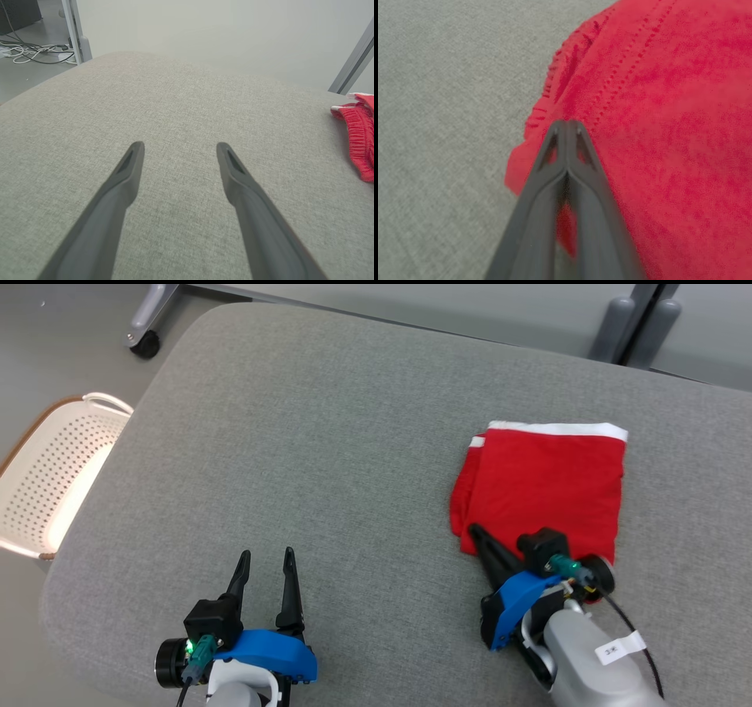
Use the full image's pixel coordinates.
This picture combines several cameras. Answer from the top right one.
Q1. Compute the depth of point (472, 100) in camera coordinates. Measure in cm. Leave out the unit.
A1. 14.0

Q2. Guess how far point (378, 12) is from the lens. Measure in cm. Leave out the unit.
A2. 23.4

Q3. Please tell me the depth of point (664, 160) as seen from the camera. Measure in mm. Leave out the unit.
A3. 88

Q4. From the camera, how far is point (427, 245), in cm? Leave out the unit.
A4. 10.2

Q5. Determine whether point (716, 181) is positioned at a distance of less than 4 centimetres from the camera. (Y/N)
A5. N

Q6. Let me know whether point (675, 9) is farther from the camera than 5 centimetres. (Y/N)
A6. Y

